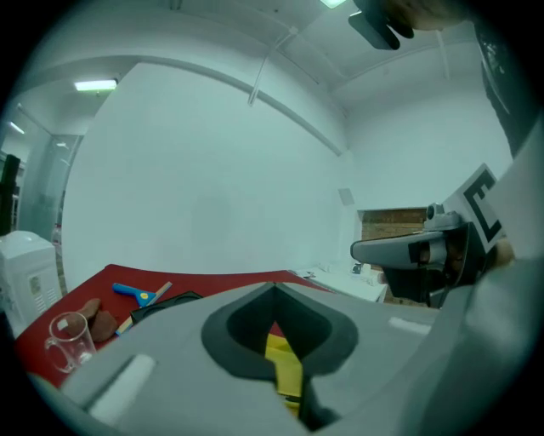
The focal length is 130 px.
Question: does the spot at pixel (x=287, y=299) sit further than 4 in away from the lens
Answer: Nope.

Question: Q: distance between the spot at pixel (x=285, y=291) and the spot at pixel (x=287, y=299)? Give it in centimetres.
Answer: 0.6 cm.

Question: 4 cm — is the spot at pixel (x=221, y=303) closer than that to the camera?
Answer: Nope.

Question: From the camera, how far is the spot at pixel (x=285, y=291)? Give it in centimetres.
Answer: 8.5 cm.

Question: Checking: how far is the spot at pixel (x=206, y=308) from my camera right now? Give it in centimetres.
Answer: 6.0 cm.

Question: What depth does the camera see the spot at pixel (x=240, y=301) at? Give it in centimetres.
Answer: 7.2 cm.

